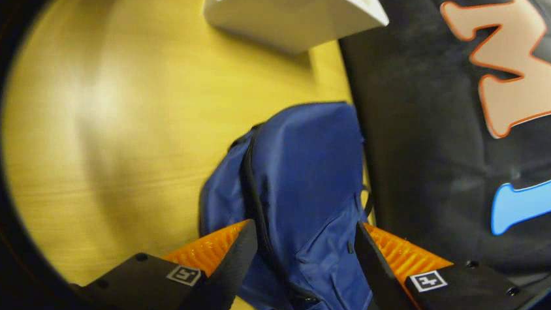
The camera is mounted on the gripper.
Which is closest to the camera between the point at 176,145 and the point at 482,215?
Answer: Looks like the point at 176,145.
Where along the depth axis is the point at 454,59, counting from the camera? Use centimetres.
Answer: The depth is 30.6cm.
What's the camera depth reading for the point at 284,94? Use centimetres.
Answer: Somewhere near 35.0cm.
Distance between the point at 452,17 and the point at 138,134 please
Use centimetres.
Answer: Best guess: 66.5cm.
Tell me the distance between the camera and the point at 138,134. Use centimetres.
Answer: The camera is 17.6cm from the point at 138,134.
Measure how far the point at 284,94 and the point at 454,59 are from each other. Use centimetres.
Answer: It comes to 41.7cm.
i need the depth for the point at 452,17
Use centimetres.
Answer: It's roughly 26.0cm from the lens.
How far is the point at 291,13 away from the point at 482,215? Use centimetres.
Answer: Looks like 60.5cm.
